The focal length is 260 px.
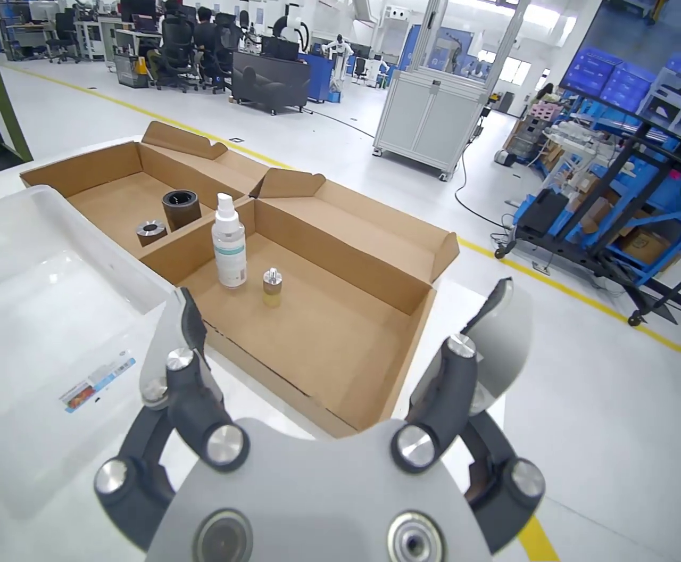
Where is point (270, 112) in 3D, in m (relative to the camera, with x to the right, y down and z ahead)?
(-0.792, -2.063, 3.282)

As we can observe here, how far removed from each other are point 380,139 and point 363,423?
2.80 meters

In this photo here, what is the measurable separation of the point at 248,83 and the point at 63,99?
2062mm

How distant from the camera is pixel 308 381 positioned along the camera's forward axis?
0.29 meters

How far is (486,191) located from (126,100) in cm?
414.4

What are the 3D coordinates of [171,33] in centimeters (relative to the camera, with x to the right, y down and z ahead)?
(-214.5, -318.4, 317.5)

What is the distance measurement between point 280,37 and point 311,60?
730mm

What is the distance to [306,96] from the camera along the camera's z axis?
340.6cm

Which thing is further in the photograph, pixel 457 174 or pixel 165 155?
pixel 457 174

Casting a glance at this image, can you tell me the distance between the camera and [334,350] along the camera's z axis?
32.4 cm

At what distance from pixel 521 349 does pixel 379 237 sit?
41.3 cm

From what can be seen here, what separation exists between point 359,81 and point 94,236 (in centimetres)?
686.7

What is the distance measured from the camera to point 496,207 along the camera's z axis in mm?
2300

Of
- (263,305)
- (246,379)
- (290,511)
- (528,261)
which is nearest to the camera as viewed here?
(290,511)

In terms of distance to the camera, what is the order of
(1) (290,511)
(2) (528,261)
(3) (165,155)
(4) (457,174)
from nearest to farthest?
(1) (290,511)
(3) (165,155)
(2) (528,261)
(4) (457,174)

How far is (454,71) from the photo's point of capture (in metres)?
2.14

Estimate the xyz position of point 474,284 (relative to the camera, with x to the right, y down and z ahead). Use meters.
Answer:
(0.836, 0.086, 1.446)

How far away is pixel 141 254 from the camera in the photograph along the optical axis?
0.30 meters

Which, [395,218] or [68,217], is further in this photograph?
[395,218]

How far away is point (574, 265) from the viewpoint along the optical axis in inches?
73.23

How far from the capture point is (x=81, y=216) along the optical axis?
288 mm

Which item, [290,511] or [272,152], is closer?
[290,511]

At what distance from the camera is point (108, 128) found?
7.053ft
